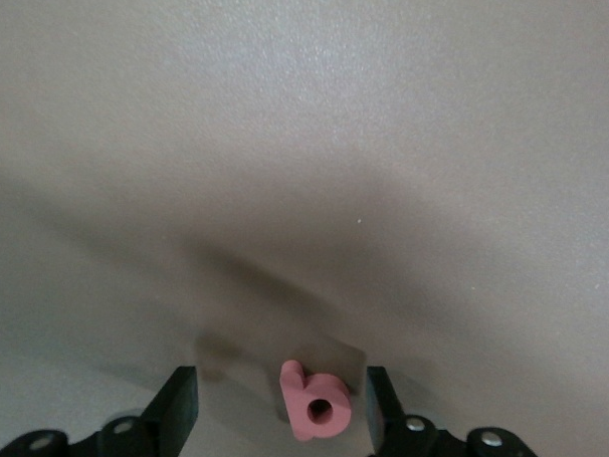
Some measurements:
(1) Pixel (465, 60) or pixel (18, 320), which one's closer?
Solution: pixel (465, 60)
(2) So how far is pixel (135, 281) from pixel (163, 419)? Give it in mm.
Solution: 50
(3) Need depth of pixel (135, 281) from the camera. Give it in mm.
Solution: 144
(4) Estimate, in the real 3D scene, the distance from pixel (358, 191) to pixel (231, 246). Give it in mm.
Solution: 49
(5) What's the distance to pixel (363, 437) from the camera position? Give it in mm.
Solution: 159
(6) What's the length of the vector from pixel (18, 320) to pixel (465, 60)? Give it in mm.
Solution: 186
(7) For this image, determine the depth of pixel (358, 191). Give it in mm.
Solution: 136
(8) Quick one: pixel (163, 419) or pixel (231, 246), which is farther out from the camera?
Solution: pixel (231, 246)
